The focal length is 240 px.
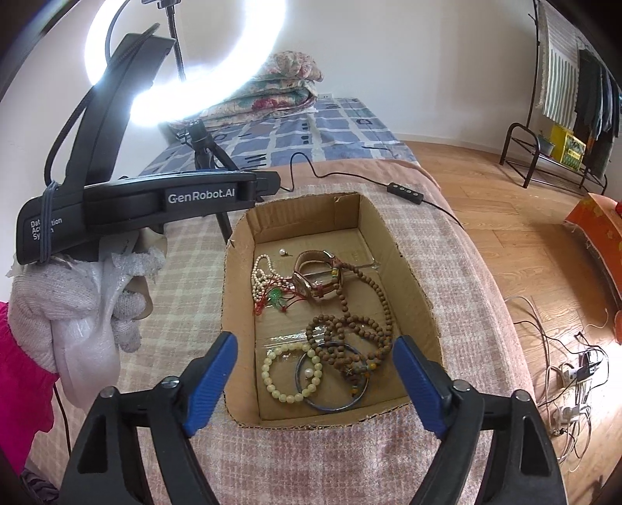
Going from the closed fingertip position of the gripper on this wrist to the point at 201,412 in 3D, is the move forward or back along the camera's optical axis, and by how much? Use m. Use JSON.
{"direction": "back", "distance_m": 0.063}

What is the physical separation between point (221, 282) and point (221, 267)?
28 millimetres

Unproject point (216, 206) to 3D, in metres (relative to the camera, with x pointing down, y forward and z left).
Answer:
(-0.029, 0.102, 0.045)

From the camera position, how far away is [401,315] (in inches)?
9.04

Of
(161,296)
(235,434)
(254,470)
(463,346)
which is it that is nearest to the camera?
(254,470)

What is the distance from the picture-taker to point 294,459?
0.166m

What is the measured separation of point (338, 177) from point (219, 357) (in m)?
0.436

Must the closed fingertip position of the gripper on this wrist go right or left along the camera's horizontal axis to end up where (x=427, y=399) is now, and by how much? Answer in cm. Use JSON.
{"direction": "right", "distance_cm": 4.1}

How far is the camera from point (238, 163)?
0.595m

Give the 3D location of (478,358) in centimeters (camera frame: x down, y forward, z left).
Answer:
(9.8, 20.3, -18.2)

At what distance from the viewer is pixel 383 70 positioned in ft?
3.472

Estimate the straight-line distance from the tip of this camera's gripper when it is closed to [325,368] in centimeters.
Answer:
10.4

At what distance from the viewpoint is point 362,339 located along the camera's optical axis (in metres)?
0.231

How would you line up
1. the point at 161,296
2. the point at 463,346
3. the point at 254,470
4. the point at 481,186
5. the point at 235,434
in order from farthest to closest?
1. the point at 481,186
2. the point at 161,296
3. the point at 463,346
4. the point at 235,434
5. the point at 254,470

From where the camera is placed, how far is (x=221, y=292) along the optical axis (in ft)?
0.965

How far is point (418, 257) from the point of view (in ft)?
0.980

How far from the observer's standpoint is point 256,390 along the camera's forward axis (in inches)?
8.15

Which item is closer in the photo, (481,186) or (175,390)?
(175,390)

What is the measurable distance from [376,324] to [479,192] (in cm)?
119.7

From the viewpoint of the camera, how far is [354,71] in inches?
42.73

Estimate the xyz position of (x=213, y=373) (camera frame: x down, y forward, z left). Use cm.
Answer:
(4.1, 8.2, 3.9)

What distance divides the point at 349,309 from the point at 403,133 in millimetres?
1633

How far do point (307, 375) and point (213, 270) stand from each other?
0.203 metres

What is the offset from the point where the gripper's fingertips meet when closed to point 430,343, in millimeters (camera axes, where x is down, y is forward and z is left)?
(25, 46, -97)

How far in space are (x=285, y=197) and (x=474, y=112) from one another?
1755 mm

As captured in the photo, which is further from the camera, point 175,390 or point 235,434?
point 235,434

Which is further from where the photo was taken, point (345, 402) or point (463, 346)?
point (463, 346)
